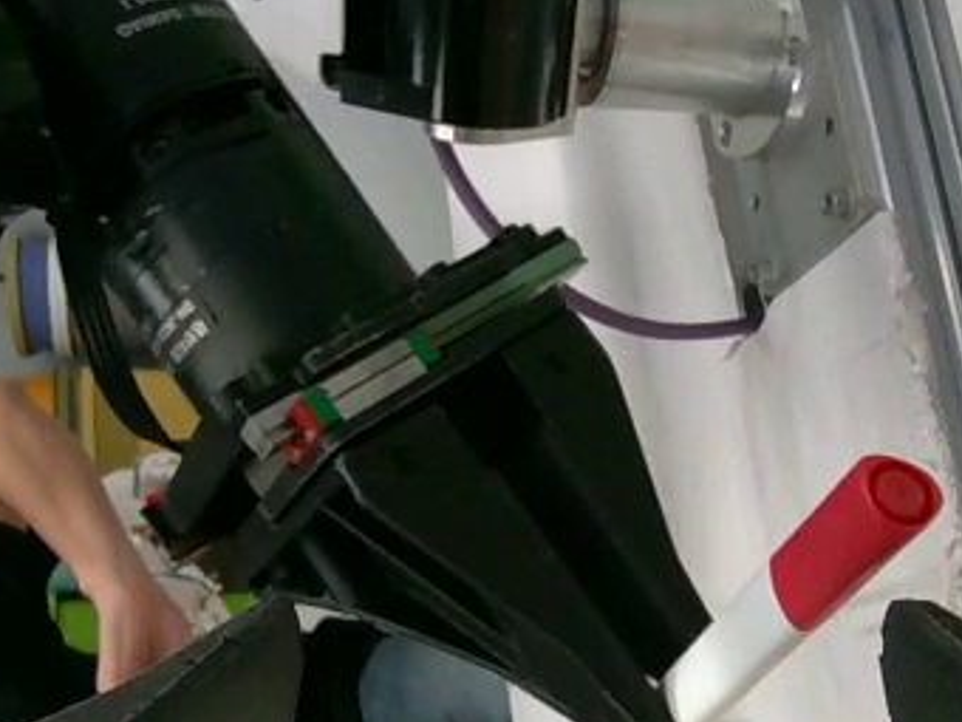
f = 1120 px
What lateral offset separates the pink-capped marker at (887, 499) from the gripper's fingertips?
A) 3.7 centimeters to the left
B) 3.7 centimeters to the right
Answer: B
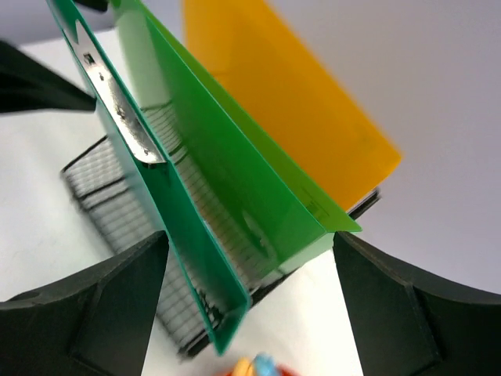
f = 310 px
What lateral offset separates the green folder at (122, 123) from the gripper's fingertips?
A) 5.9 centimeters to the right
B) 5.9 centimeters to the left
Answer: B
